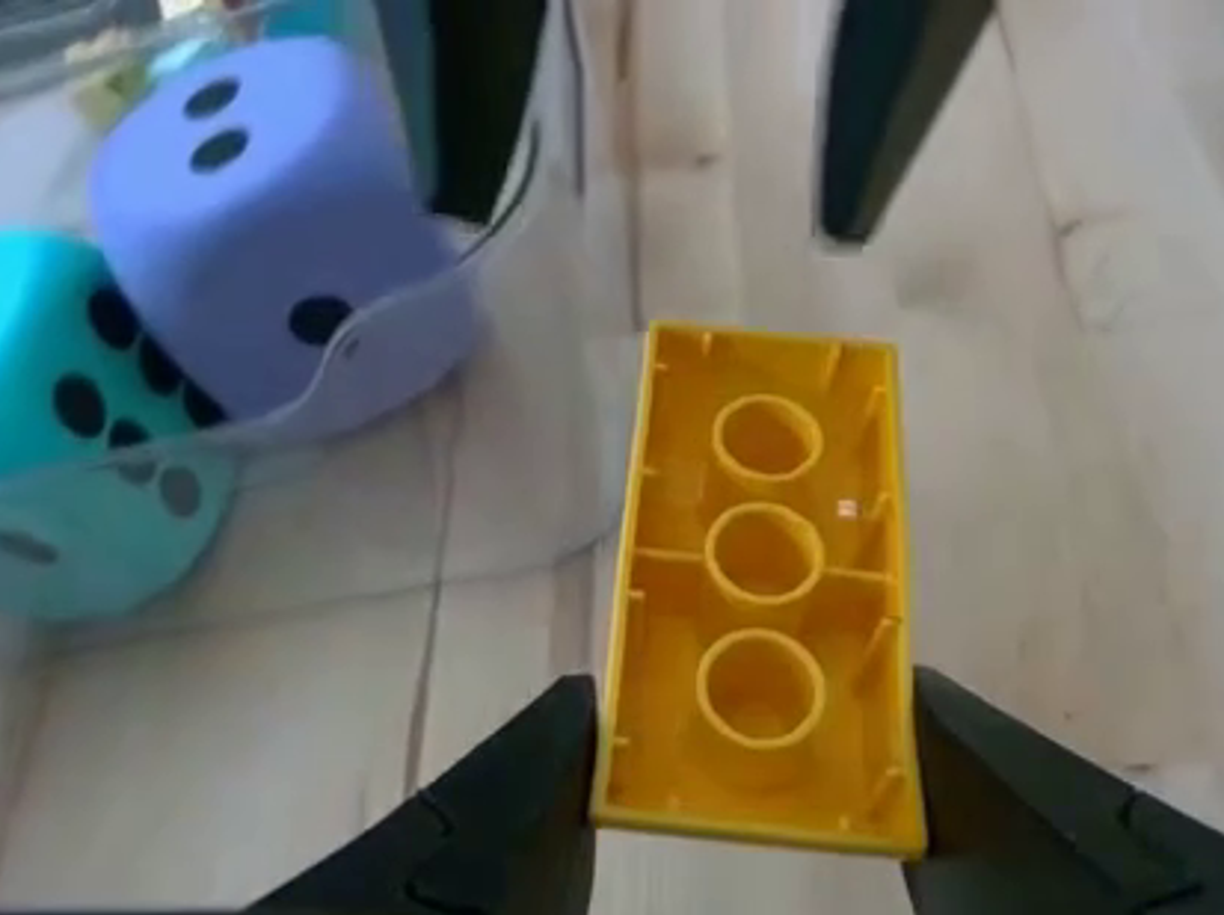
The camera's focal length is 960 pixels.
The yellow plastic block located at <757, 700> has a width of 3 cm.
